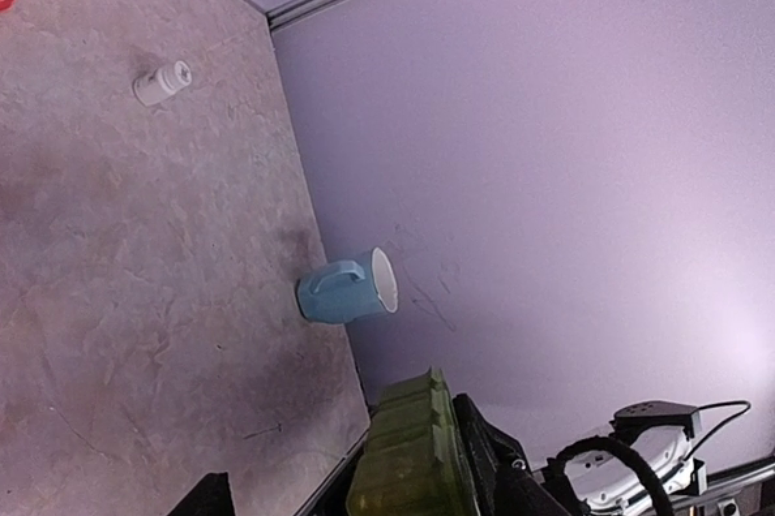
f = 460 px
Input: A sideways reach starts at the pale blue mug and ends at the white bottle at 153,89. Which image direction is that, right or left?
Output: left
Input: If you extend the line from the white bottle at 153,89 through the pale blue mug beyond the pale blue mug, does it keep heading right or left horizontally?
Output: right
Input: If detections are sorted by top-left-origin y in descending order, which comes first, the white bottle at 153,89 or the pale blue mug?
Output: the pale blue mug
